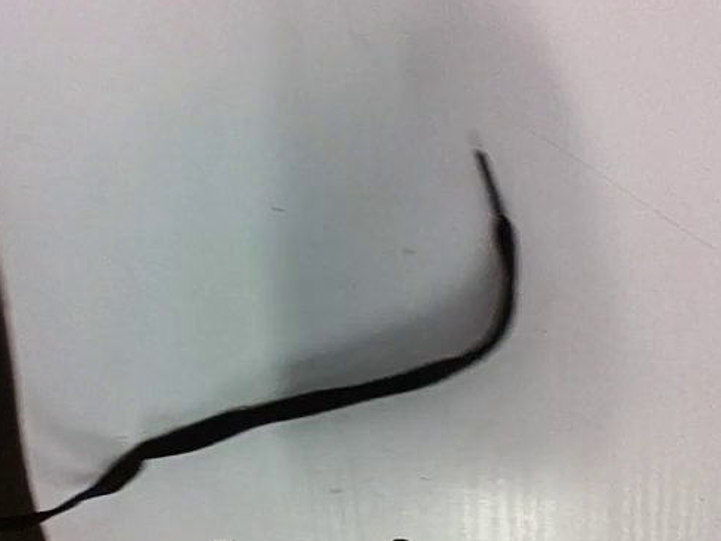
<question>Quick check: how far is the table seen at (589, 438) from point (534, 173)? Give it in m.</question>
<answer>0.077 meters</answer>
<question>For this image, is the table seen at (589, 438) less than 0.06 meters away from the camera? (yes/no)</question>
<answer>No</answer>
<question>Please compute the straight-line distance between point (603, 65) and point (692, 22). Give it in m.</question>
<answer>0.036 meters</answer>
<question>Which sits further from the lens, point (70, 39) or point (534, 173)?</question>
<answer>Point (70, 39)</answer>
